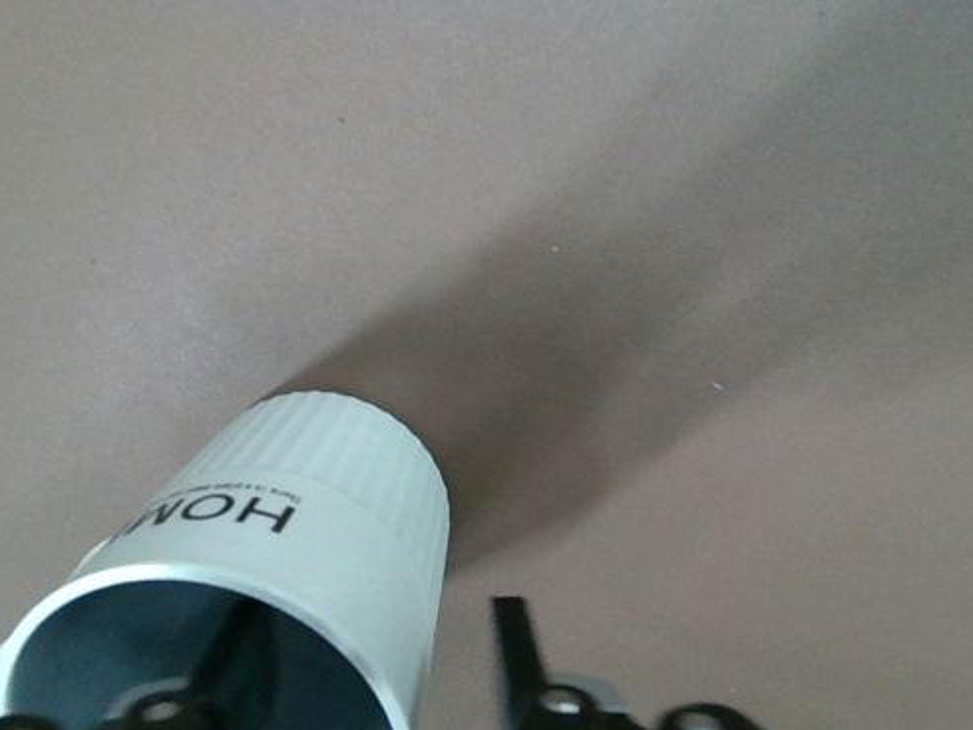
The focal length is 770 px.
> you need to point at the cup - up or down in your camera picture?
up
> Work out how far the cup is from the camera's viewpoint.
approximately 14.8 cm
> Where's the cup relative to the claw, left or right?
left
